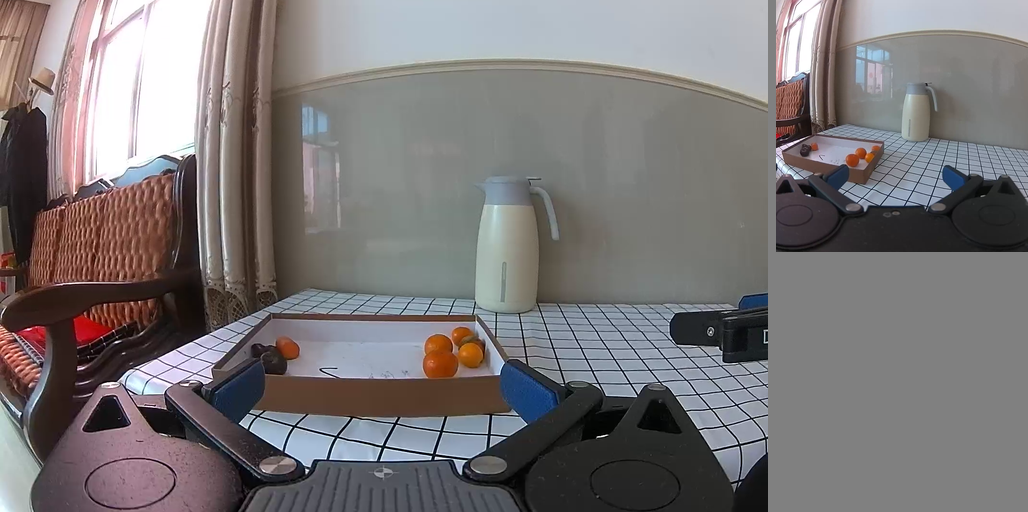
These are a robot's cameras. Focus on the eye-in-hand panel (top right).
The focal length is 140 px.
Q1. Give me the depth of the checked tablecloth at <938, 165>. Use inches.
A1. Roughly 18.2 inches

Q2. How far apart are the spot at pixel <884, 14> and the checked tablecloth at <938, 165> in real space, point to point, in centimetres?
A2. Roughly 90.0 centimetres

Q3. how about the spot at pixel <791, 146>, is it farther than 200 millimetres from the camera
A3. Yes

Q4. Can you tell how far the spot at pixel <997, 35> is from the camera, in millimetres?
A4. Roughly 501 millimetres

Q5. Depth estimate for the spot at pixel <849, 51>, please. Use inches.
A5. Roughly 33.2 inches

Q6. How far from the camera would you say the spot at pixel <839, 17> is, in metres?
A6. Roughly 0.798 metres

